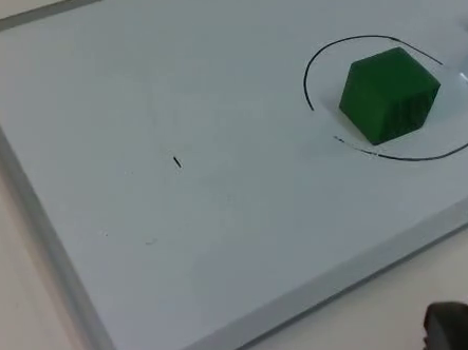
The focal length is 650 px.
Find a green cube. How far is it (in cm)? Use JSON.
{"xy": [391, 91], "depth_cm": 48.6}
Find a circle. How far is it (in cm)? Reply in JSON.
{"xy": [459, 102], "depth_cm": 55.2}
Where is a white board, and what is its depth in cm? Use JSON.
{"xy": [203, 207], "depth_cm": 47.5}
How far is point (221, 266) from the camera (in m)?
0.443
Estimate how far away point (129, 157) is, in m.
0.505
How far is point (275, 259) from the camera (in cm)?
44.7
